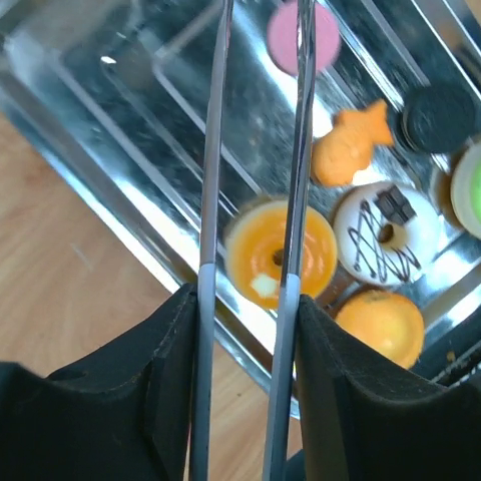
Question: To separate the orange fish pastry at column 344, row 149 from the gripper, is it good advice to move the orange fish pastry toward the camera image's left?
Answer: No.

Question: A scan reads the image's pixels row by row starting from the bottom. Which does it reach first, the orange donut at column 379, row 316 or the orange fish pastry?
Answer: The orange donut.

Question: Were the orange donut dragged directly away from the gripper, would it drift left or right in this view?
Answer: Right.

